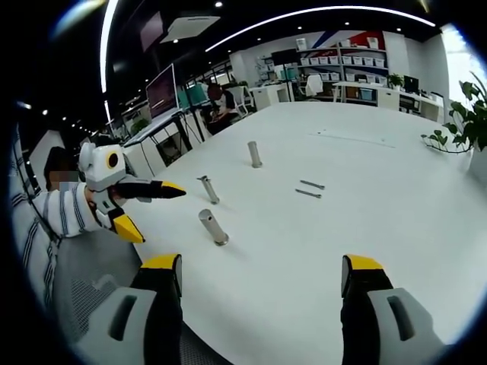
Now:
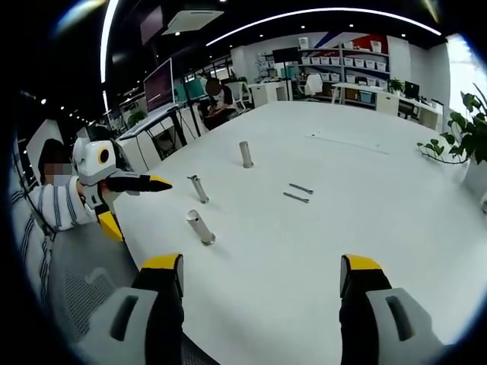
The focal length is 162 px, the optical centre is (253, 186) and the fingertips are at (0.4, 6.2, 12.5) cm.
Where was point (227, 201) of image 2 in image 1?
[237, 202]
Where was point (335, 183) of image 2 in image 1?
[344, 178]
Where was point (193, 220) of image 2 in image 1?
[206, 219]
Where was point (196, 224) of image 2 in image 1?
[209, 224]
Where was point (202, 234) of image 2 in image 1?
[215, 234]
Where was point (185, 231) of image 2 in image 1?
[197, 232]
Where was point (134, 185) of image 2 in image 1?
[145, 192]
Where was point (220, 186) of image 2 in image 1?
[230, 187]
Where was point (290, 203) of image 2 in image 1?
[302, 200]
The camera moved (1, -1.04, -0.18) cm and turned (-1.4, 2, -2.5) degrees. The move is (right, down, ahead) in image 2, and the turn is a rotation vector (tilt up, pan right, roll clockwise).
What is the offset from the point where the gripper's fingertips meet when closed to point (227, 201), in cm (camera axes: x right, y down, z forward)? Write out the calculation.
Same point in image 1: (237, 202)
Lens distortion: small
Without the rotation = (237, 202) rotated by (1.4, -2, 2.5) degrees = (231, 197)
Shift in x = 231 - 227 = 4 px, too small to triangulate
Depth ~ 31.5 cm
Right of the camera ~ -5.1 cm
Down from the camera ~ 3.1 cm
Offset = (right, down, depth) - fingertips = (-5.1, 3.1, 31.5) - (0.4, 6.2, 12.5) = (-5.5, -3.1, 19.0) cm
Is that point where the fingertips would close? no
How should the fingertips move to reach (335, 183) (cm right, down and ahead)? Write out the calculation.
Same point in image 1: (344, 178)
Lens distortion: too large to triangulate
Depth ~ 29.9 cm
Right of the camera ~ 16.5 cm
Down from the camera ~ -0.5 cm
Offset = (right, down, depth) - fingertips = (16.5, -0.5, 29.9) - (0.4, 6.2, 12.5) = (16.1, -6.7, 17.4) cm
Is that point where the fingertips would close? no
